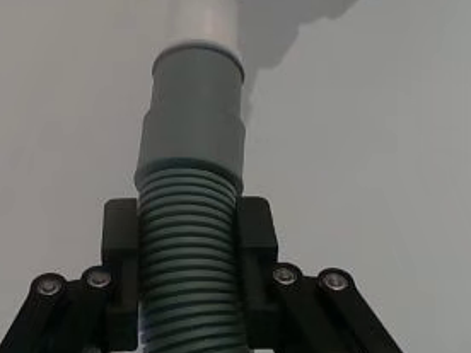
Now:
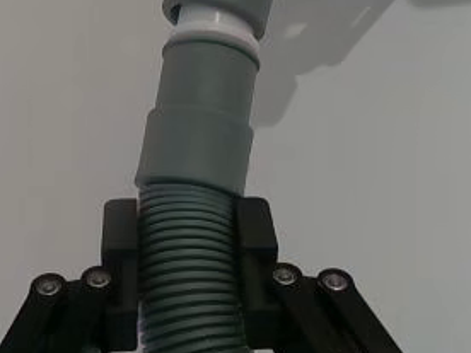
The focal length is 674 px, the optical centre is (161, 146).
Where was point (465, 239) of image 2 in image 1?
[451, 227]
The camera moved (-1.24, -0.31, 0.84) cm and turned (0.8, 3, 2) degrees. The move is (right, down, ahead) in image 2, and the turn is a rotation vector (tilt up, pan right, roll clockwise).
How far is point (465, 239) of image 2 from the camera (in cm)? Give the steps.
Match in image 1: (451, 227)
Lens distortion: small
With the camera's turn undone = (451, 227) rotated by (-0.8, -3, -2) degrees = (413, 225)
Disparity in x = 413 - 465 = -52 px
Pixels from centre = 413 - 161 = 252 px
Depth = (focal length * move right - pixels from centre * move ahead) / disparity = (674 * (-1.24) - 252 * 0.84) / (-52) = (-835.76 - 211.68) / (-52) = -1047.44 / (-52) = 20.1 cm
